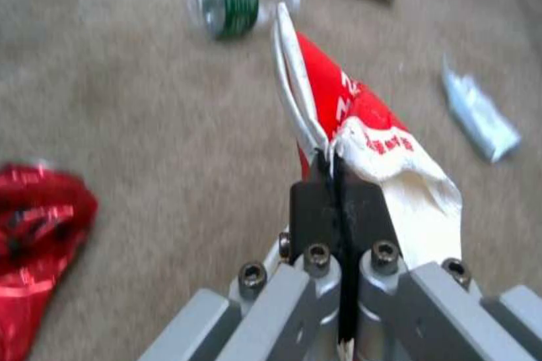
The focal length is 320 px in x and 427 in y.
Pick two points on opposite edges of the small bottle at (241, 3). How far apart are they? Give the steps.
Actual size ≈ 16.7 cm
Edge pixels: (187, 6), (300, 0)
Size in the image = sqrt((300 - 187)^2 + (6 - 0)^2) = 113 px
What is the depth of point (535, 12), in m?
0.737
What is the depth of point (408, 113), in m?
0.400
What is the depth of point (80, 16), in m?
0.382
